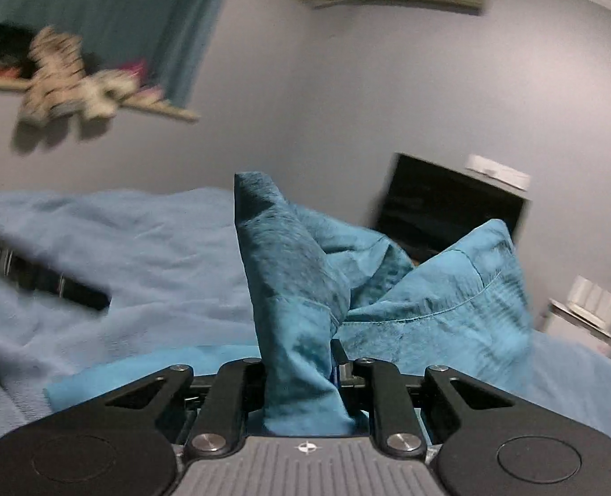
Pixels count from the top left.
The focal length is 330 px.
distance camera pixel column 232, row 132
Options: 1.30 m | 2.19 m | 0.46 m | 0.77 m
2.19 m
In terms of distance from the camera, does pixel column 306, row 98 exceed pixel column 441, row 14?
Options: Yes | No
Yes
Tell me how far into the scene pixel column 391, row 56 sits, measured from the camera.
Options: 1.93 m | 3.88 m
1.93 m
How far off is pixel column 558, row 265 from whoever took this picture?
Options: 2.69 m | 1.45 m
1.45 m
